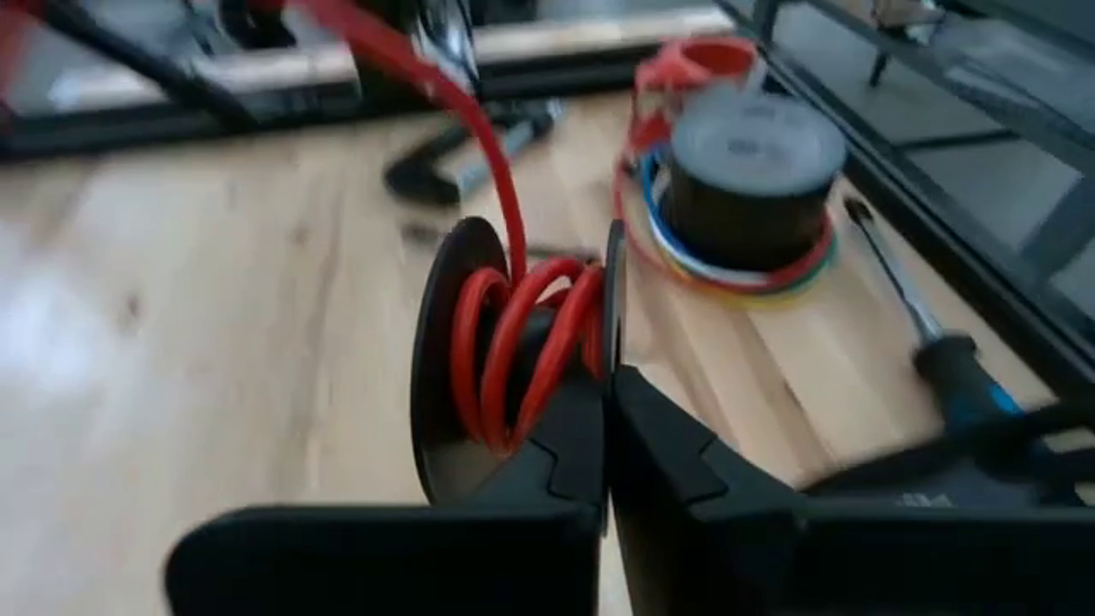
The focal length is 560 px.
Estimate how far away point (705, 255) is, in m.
0.370
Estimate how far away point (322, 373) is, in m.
0.331
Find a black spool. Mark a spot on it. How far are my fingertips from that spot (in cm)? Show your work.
Where the fingertips would meet: pixel (598, 397), depth ≈ 10.9 cm
Black spool: pixel (758, 151), depth ≈ 35.2 cm
Forward = object depth - fingertip depth = 35.2 - 10.9 = 24.3 cm
Right of the fingertips ≈ 12.6 cm
Down from the fingertips ≈ -11.5 cm
Straight-line distance = √(forward² + right² + down²) = √(24.3² + 12.6² + (-11.5)²) = 29.7 cm
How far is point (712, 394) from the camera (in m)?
0.313
